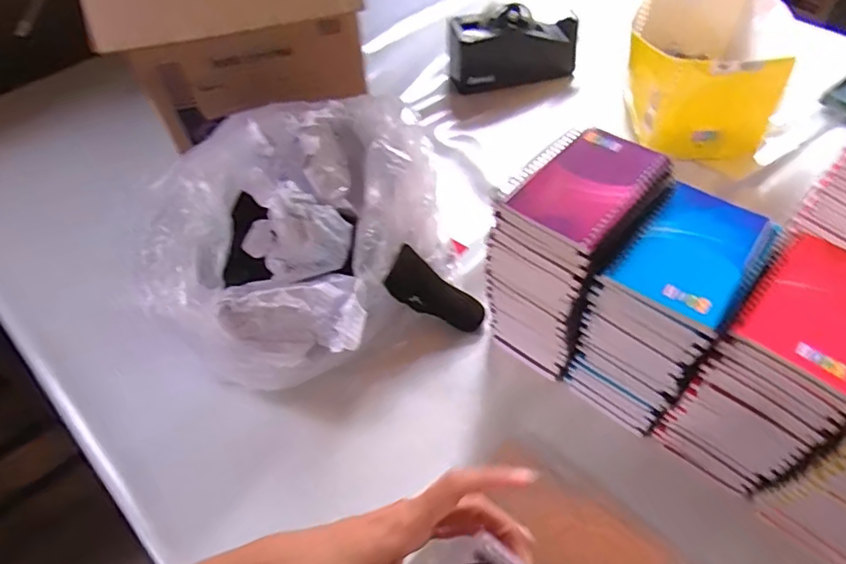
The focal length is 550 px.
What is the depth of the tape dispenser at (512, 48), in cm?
86.3
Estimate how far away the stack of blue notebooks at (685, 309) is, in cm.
48.7
